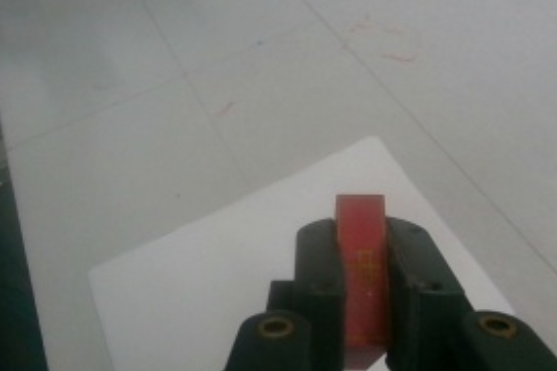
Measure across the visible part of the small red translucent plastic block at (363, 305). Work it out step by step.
Real size ≈ 4.0 cm
Endpoints: (360, 194), (366, 367)
Size in pixels = √((366 − 360)² + (367 − 194)²) = 173 px
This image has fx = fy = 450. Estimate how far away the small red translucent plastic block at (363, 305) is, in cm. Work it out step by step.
Depth = focal length × real size / size in pixels = 450 × 4.0 / 173 = 10.4 cm
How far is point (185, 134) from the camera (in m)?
0.238
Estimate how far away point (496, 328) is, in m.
0.071
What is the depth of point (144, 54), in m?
0.273
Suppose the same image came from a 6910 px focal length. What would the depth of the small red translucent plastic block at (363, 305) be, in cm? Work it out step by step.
Depth = focal length × real size / size in pixels = 6910 × 4.0 / 173 = 159.8 cm
